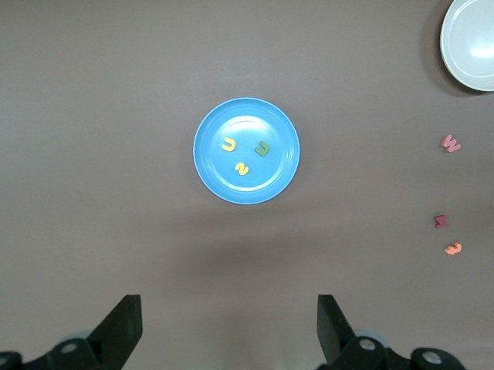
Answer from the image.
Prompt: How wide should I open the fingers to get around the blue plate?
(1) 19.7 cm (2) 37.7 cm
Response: (1)

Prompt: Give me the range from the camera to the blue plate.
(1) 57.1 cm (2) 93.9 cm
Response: (1)

